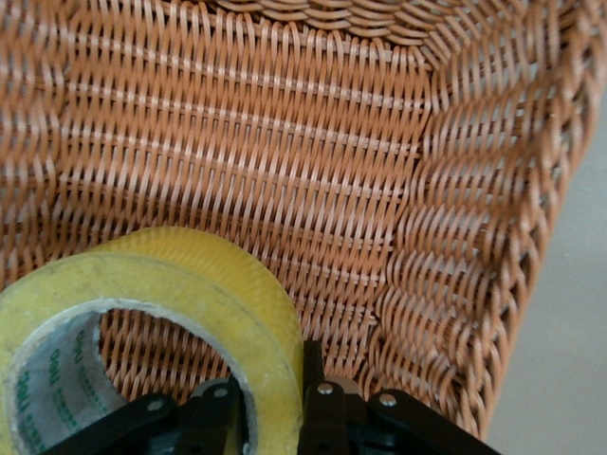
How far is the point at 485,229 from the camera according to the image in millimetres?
144

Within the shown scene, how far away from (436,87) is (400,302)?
106 mm

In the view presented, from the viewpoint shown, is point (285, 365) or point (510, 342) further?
point (510, 342)

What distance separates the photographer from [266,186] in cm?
18.2

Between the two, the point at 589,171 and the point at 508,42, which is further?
the point at 589,171

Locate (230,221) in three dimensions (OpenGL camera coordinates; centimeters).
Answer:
(-3.8, 0.4, -18.6)

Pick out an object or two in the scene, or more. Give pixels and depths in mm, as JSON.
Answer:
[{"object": "tape", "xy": [171, 275], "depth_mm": 106}]

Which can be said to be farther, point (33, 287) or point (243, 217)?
point (243, 217)

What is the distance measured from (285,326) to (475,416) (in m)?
0.09

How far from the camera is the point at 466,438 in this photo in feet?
0.30

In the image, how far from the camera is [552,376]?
209 millimetres

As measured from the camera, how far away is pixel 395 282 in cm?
18.4

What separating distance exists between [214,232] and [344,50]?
0.11 m

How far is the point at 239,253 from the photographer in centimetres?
13.8

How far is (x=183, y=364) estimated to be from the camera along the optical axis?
19.7 cm

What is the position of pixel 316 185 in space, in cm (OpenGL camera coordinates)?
(0.5, 2.2, -18.2)

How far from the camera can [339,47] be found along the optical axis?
17.4 cm

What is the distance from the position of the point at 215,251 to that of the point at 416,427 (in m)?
0.08
